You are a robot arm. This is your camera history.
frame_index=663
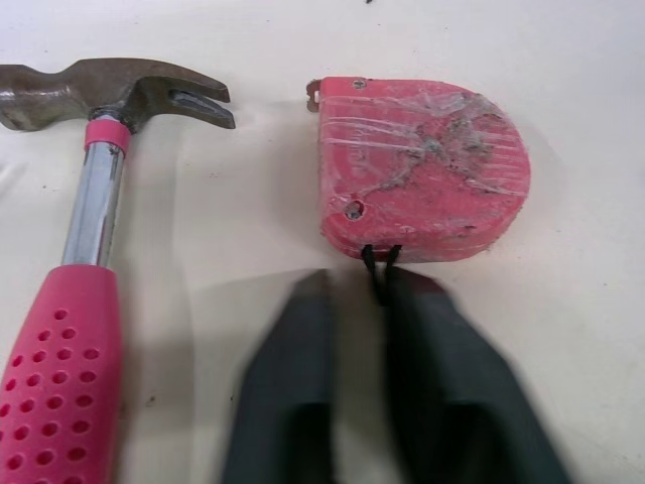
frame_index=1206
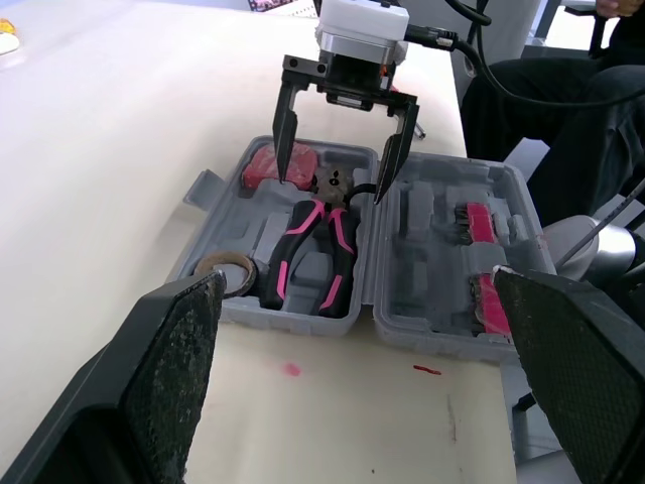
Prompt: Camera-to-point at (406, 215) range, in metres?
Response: 0.310 m.

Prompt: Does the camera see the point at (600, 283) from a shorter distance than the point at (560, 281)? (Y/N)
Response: N.

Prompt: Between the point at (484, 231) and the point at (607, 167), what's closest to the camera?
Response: The point at (484, 231).

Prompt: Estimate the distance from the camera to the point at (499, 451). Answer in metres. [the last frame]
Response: 0.203 m.

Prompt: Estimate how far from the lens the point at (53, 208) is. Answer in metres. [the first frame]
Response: 0.114 m.

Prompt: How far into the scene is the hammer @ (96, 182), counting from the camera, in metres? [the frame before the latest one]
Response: 0.105 m.

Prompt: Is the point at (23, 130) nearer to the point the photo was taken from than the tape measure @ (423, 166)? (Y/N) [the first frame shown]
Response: N.

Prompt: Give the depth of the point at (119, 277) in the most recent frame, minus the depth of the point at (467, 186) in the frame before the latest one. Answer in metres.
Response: 0.179 m.

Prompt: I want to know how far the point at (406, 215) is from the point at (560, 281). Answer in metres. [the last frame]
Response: 0.231 m.

